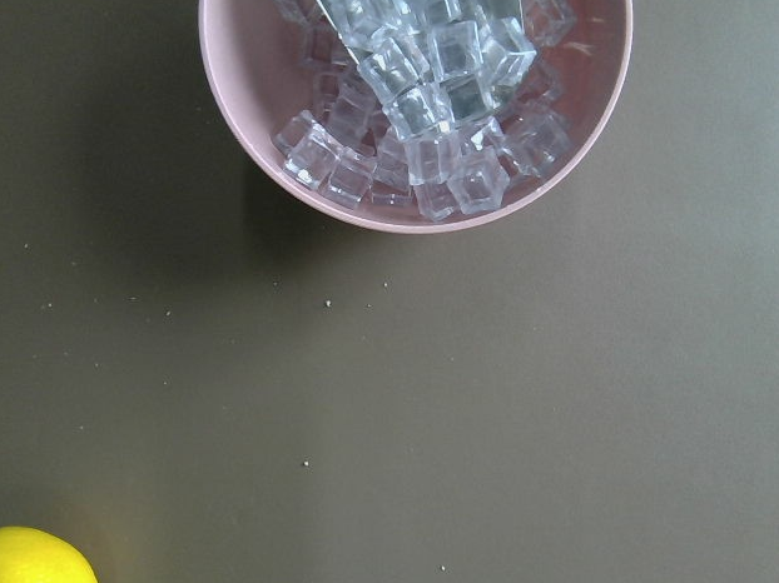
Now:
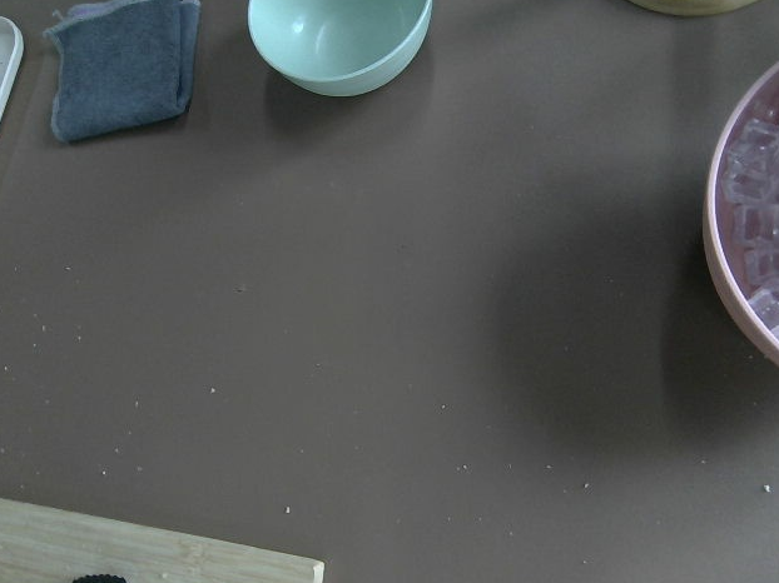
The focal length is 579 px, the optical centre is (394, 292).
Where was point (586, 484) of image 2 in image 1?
[169, 312]
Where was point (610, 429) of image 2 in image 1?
[193, 259]
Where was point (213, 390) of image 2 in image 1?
out of view
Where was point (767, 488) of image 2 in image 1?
[328, 303]
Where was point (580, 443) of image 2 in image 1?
[164, 274]
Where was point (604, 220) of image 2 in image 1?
[192, 44]
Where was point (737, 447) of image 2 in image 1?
[305, 268]
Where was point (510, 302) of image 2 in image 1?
[95, 132]
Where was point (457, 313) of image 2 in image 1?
[39, 145]
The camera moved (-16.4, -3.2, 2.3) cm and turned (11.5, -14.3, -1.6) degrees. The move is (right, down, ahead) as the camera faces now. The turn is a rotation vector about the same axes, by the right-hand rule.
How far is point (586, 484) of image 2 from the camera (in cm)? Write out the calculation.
Match in image 1: (169, 312)
Lens distortion: small
Without the rotation = (169, 312) rotated by (-11.5, 14.3, 1.6) degrees = (318, 422)
Shift in x = 318 - 586 = -268 px
Pixels from centre = 318 - 394 = -76 px
Depth = (focal length * move right - pixels from centre * move ahead) / shift = (579 * (-16.4) - (-76) * 2.3) / (-268) = (-9495.6 - (-174.8)) / (-268) = -9320.8 / (-268) = 34.8 cm
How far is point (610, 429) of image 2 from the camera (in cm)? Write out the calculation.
Match in image 1: (193, 259)
Lens distortion: small
Without the rotation = (193, 259) rotated by (-11.5, 14.3, 1.6) degrees = (344, 372)
Shift in x = 344 - 610 = -266 px
Pixels from centre = 344 - 394 = -50 px
Depth = (focal length * move right - pixels from centre * move ahead) / shift = (579 * (-16.4) - (-50) * 2.3) / (-266) = (-9495.6 - (-115)) / (-266) = -9380.6 / (-266) = 35.3 cm
